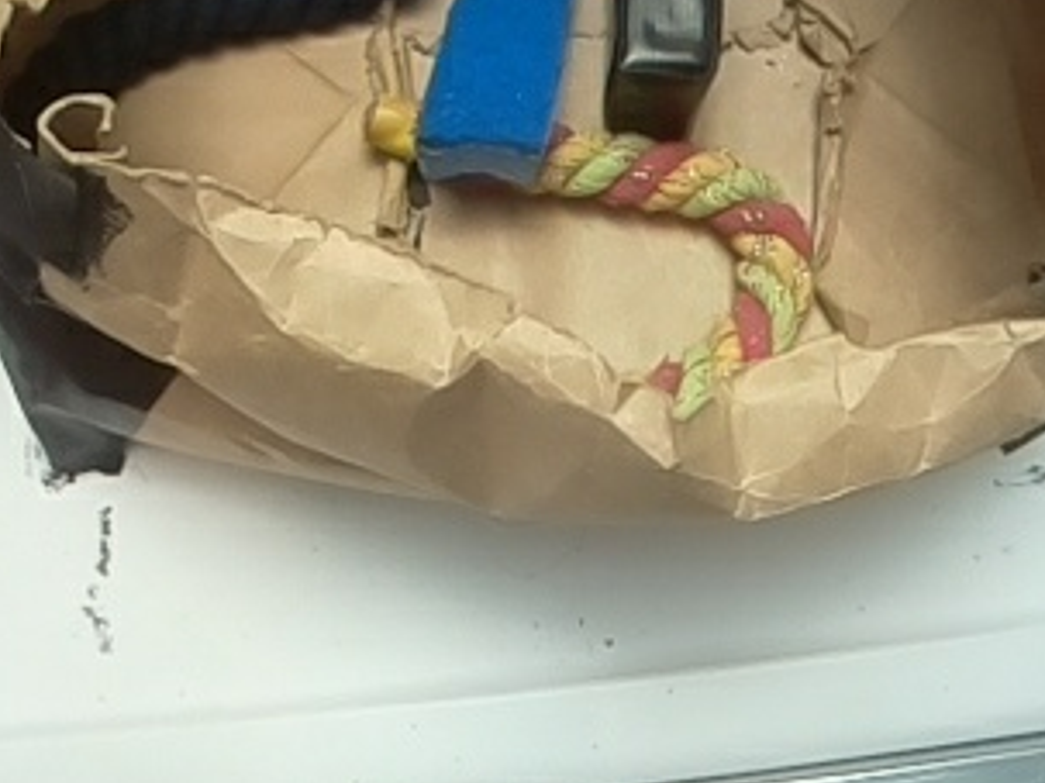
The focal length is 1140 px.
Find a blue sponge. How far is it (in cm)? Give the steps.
Position in the image: (494, 43)
Opposite edges: (439, 49), (562, 66)
Size in the image = √((562 - 439)² + (66 - 49)²) = 124 px
True size ≈ 2.8 cm
Depth = focal length × true size / size in the image = 1140 × 2.8 / 124 = 25.7 cm
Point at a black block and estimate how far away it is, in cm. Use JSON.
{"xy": [663, 5], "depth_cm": 25.1}
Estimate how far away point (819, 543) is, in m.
0.280
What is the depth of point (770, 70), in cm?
28.5
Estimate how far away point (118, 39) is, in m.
0.279
